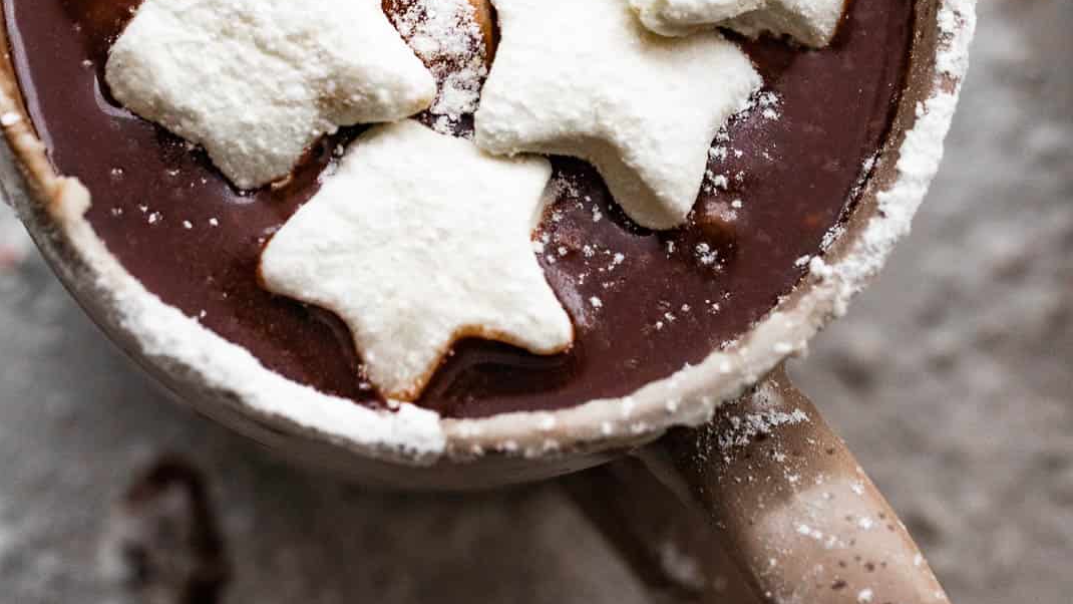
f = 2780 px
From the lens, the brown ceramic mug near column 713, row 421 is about twenty-four centimetres away.
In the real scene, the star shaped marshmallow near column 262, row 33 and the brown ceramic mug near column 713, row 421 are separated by five centimetres, point to point.
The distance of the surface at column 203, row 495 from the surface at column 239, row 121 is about ten centimetres.
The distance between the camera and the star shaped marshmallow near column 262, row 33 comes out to twenty-three centimetres.
